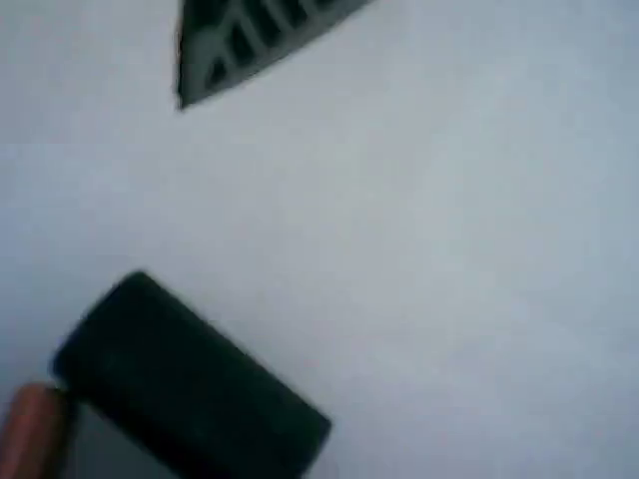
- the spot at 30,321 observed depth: 0.205 m
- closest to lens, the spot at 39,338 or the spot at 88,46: the spot at 88,46
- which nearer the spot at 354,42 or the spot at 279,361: the spot at 354,42
